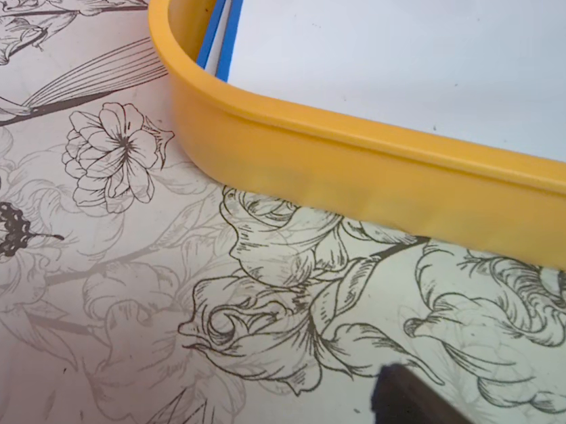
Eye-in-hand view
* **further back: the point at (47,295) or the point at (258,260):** the point at (258,260)
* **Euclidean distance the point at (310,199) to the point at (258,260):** 3 cm
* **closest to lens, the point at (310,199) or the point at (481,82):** the point at (310,199)
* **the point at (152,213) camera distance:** 20 cm
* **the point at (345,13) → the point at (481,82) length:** 7 cm
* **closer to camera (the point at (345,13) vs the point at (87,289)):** the point at (87,289)
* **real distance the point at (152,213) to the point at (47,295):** 5 cm
